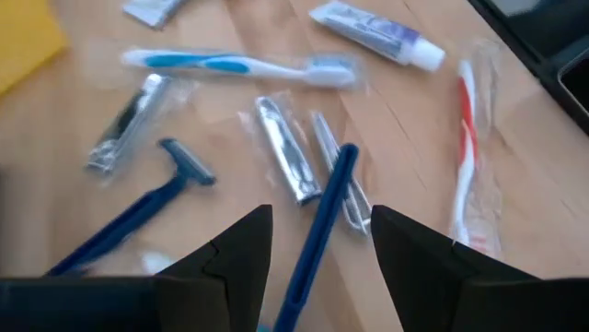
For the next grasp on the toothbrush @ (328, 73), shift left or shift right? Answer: Right, no doubt.
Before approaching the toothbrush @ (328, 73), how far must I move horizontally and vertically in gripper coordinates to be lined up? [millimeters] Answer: You'd move 10 mm right and 47 mm up.
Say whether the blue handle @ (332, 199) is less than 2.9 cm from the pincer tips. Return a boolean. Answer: false
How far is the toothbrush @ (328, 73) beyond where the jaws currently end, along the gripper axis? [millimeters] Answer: Approx. 112 mm.
